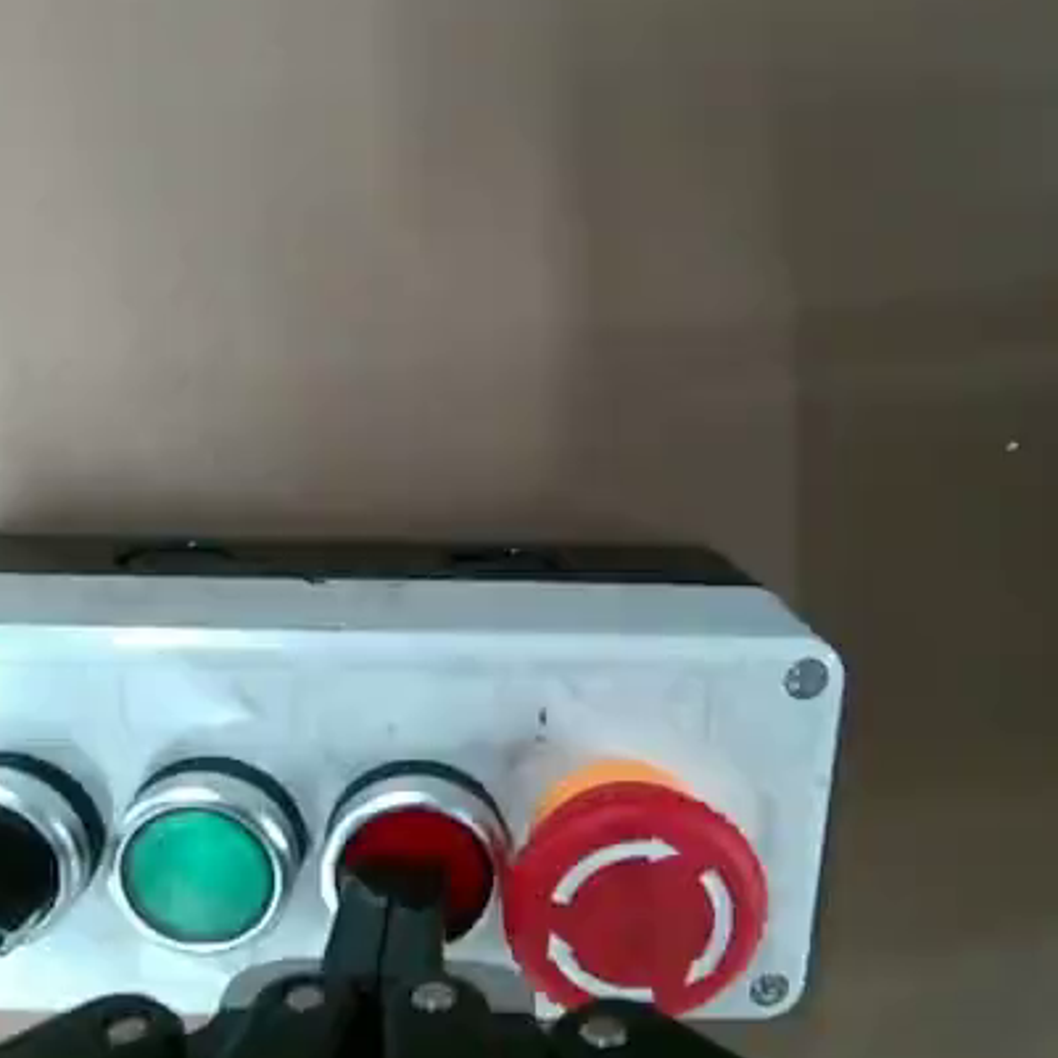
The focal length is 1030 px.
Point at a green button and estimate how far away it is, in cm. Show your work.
Pixel: (196, 871)
Edges: (122, 877), (273, 877)
Size in pixels = 273 - 122 = 151 px
Physical size ~ 2.3 cm
Depth = focal length * physical size / size in pixels = 1030 * 2.3 / 151 = 15.7 cm
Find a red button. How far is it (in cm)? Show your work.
Pixel: (637, 893)
Edges: (505, 889), (765, 902)
Size in pixels = sqrt((765 - 505)**2 + (902 - 889)**2) = 260 px
Physical size ~ 3.8 cm
Depth = focal length * physical size / size in pixels = 1030 * 3.8 / 260 = 15.1 cm
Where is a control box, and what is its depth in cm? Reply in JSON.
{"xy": [101, 766], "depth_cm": 16.5}
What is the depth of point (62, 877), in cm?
15.7
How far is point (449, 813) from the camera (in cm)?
15.7
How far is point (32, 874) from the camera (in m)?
0.154
